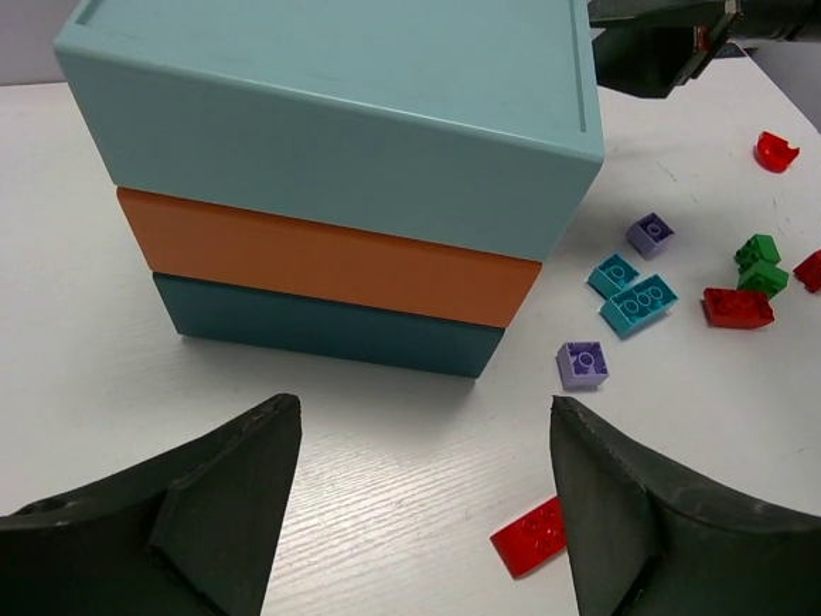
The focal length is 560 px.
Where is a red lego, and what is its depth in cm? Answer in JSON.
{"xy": [532, 538], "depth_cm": 37.8}
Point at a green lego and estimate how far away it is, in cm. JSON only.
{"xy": [759, 248], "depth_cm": 54.4}
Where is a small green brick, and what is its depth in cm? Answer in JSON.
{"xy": [762, 276], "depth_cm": 52.8}
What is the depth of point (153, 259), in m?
0.326
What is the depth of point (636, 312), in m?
0.498
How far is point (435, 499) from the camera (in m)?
0.396
